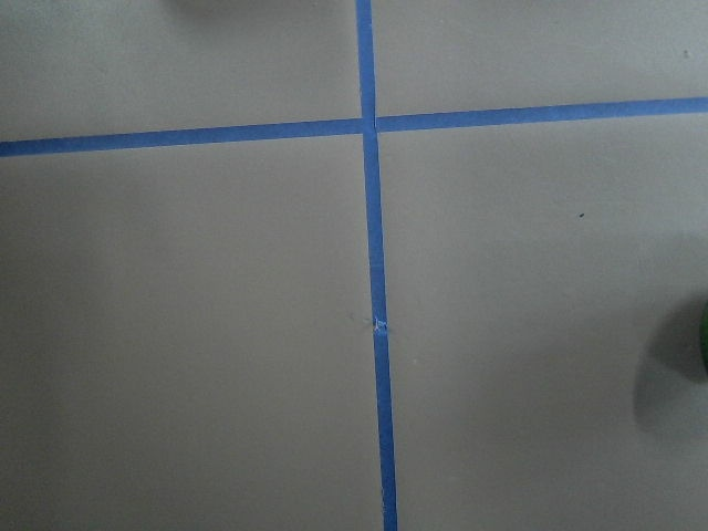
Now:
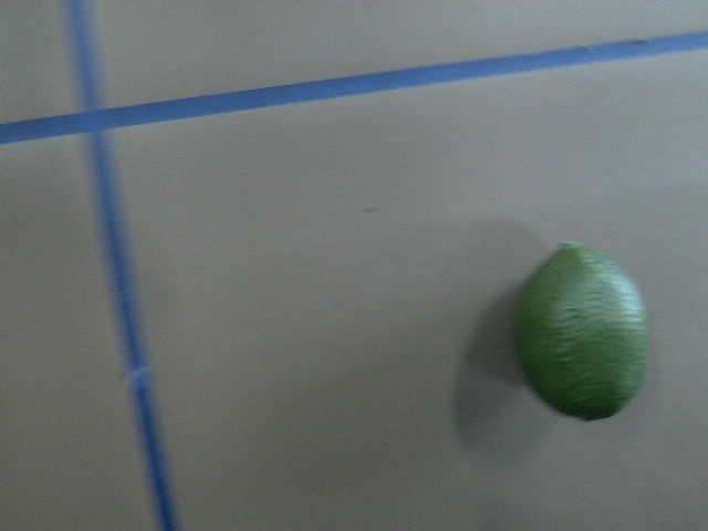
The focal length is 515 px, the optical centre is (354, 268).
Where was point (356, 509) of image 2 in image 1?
[538, 468]
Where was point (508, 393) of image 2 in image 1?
[685, 385]
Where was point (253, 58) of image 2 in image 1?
[499, 83]
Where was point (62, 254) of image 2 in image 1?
[330, 228]
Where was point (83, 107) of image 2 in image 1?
[362, 115]
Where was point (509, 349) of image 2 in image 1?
[691, 346]
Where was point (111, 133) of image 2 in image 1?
[379, 135]
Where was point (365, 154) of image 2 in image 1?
[582, 166]
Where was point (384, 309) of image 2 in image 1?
[583, 298]
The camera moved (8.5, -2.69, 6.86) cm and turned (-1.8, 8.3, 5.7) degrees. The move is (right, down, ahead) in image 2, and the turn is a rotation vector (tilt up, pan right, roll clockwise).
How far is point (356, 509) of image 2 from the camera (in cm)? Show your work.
Match in image 1: (538, 468)
Lens distortion: small
With the camera's turn undone = (538, 468) rotated by (1.8, -8.3, -5.7) degrees = (473, 427)
Parallax in x = 473 - 356 = 117 px
Pixels from centre = 473 - 354 = 119 px
Depth = (focal length * move right - pixels from centre * move ahead) / parallax = (515 * 8.5 - 119 * 6.86) / 117 = (4377.5 - 816.34) / 117 = 3561.16 / 117 = 30.4 cm
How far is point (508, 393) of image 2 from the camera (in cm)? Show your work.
Match in image 1: (685, 385)
Lens distortion: small
With the camera's turn undone = (685, 385) rotated by (1.8, -8.3, -5.7) degrees = (595, 333)
Parallax in x = 595 - 508 = 87 px
Pixels from centre = 595 - 354 = 241 px
Depth = (focal length * move right - pixels from centre * move ahead) / parallax = (515 * 8.5 - 241 * 6.86) / 87 = (4377.5 - 1653.26) / 87 = 2724.24 / 87 = 31.3 cm
